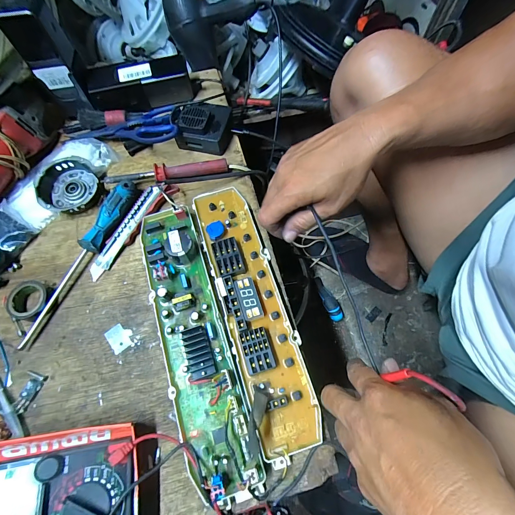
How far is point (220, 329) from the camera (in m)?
0.329
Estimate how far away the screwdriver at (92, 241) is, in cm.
39.0
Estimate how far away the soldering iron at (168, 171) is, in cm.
43.6
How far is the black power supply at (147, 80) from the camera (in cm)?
48.3
